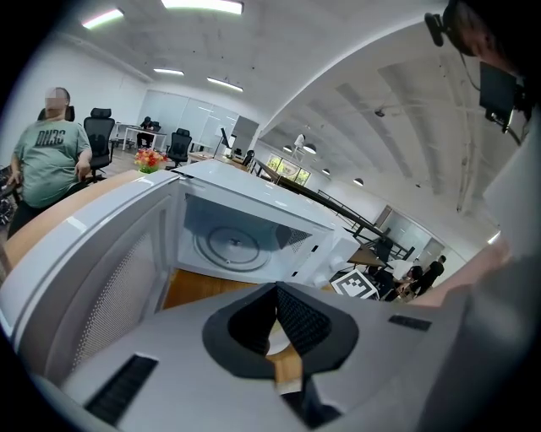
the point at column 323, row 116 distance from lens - 312.7 cm
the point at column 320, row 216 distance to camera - 34.3 cm
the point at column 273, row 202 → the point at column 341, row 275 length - 237.6 cm
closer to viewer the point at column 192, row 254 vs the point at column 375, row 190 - The point at column 192, row 254
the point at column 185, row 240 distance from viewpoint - 31.1 cm
